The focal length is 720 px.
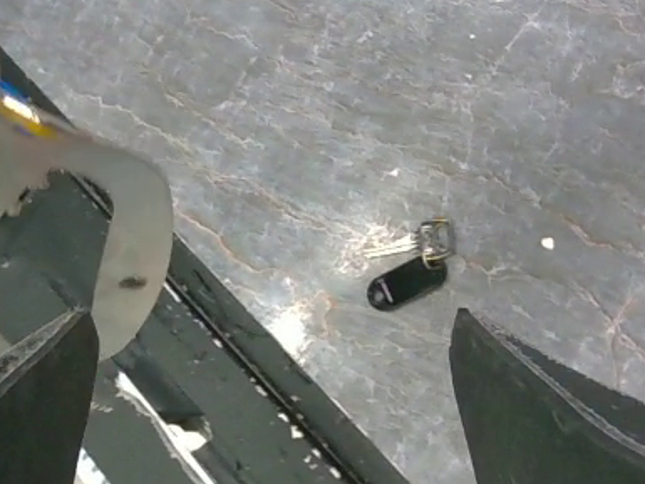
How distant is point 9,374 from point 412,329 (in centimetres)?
33.0

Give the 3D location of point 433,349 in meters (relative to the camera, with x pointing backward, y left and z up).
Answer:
(-0.416, -0.062, -0.061)

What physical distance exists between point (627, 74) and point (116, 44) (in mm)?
344

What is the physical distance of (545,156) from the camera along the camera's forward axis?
1.382ft

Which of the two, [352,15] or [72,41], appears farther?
[72,41]

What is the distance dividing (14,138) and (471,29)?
346mm

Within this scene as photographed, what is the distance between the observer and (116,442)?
17.86 inches

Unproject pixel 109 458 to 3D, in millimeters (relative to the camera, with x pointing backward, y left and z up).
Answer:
(-453, 136, -138)

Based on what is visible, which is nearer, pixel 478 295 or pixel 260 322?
pixel 478 295

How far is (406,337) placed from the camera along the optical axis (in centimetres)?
42.1

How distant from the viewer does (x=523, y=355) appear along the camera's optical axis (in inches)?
4.67

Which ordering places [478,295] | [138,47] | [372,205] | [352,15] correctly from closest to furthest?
[478,295]
[372,205]
[352,15]
[138,47]

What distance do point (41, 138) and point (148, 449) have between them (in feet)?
1.066

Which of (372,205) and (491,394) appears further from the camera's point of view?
(372,205)

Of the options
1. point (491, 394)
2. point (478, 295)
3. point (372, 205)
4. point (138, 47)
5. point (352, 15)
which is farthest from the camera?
point (138, 47)

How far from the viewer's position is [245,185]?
470 millimetres

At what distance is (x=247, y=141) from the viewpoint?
0.476 meters

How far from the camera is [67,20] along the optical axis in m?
0.540

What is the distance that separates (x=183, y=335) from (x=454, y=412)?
6.86 inches

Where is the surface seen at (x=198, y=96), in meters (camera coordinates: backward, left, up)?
(-0.493, 0.086, 0.100)

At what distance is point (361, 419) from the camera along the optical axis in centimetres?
41.9

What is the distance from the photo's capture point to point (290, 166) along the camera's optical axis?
46.3 centimetres

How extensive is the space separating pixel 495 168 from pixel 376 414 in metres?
0.159
